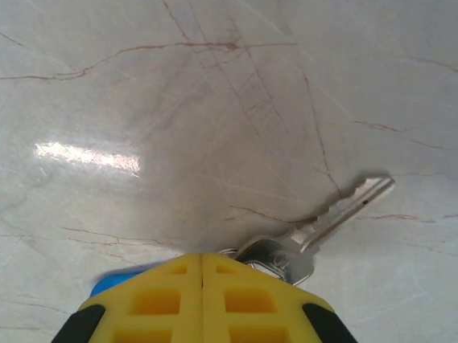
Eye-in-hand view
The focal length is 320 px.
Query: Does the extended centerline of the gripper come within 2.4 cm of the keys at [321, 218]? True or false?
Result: False.
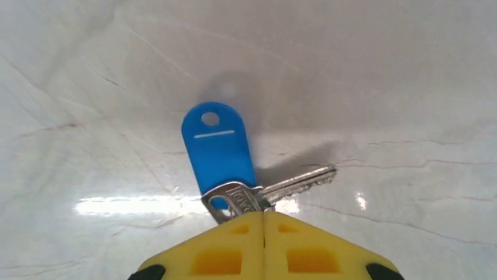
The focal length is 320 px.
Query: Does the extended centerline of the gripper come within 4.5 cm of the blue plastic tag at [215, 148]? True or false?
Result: True.
